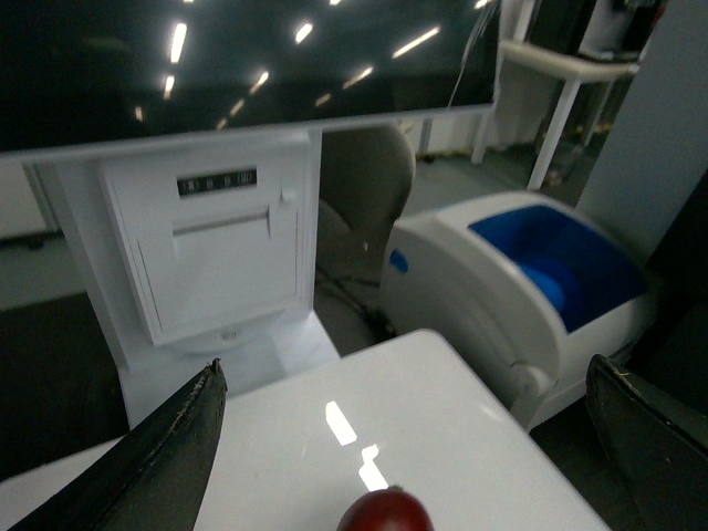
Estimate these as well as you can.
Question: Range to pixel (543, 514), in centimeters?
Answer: ~30.4cm.

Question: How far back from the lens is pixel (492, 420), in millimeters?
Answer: ~360mm.

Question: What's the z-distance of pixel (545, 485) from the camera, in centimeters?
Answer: ~32.3cm.

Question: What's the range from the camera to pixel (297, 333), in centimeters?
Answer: ~40.8cm.

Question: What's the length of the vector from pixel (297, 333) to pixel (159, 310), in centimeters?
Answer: ~12.5cm.

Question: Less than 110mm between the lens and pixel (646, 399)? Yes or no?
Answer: Yes.

